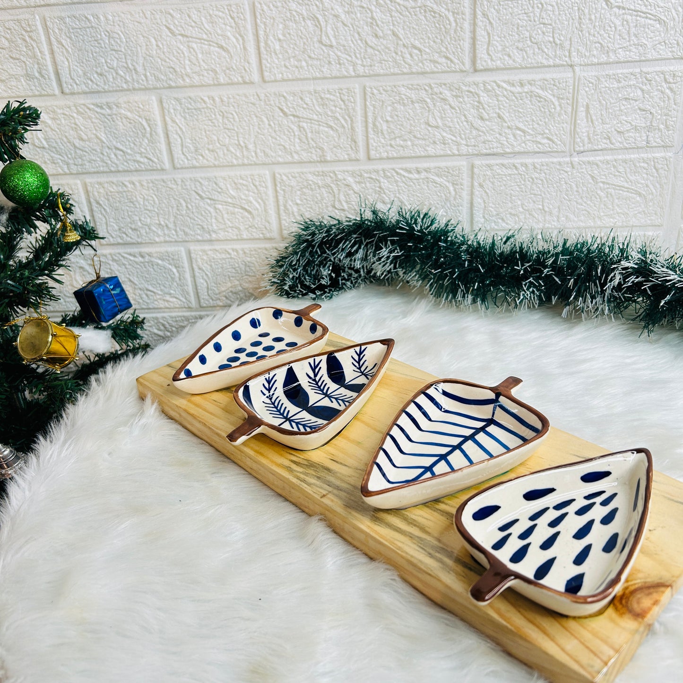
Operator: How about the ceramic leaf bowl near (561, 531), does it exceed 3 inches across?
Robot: yes
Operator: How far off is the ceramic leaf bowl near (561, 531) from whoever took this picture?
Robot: roughly 18.9 inches
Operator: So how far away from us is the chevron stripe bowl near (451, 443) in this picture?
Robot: roughly 21.6 inches
